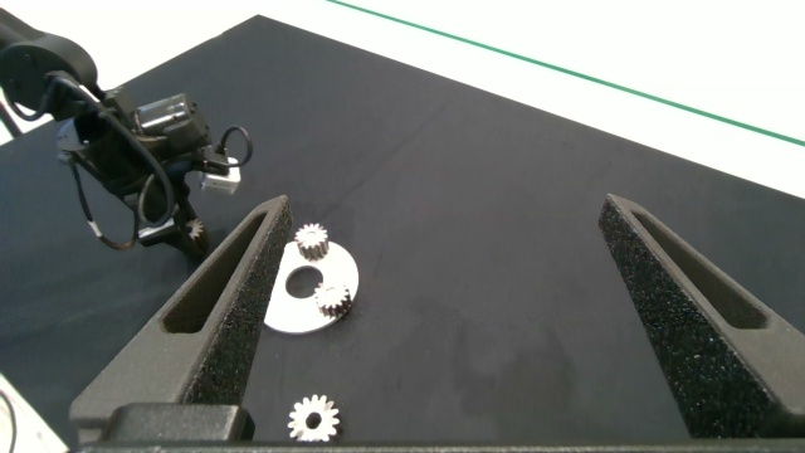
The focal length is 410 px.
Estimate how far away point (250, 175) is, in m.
0.67
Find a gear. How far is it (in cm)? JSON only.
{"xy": [315, 415], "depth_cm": 42.2}
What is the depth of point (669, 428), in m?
0.42
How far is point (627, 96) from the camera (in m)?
0.79
